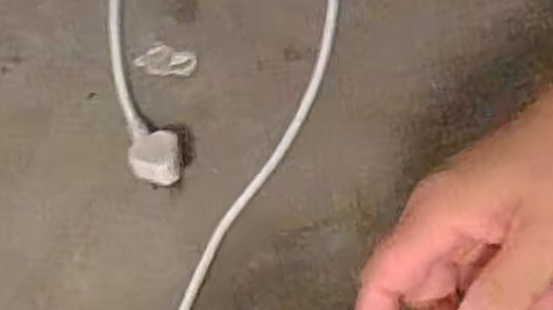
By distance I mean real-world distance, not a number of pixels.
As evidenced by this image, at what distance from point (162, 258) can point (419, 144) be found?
0.175m

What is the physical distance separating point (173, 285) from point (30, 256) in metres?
0.092

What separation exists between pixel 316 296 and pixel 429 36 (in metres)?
0.194

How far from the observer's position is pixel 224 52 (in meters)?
0.552

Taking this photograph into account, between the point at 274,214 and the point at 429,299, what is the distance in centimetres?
17.1

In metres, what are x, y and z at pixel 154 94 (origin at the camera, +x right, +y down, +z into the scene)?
(-0.079, -0.039, 0.539)

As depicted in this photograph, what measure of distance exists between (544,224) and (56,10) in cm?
35.6

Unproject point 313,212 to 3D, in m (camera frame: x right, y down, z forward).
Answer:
(0.022, 0.035, 0.521)

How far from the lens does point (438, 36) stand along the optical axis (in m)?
0.578

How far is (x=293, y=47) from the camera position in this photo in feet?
1.829

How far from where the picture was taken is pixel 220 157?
1.759 feet

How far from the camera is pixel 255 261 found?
51.2cm

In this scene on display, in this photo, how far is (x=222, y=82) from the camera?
0.545m

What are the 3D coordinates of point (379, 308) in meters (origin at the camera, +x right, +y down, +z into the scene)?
(0.040, 0.060, 0.336)

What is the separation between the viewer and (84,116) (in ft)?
1.753

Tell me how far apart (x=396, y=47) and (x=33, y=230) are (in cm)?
26.8

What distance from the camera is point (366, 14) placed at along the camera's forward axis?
57.1 centimetres

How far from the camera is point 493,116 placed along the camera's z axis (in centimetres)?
53.5
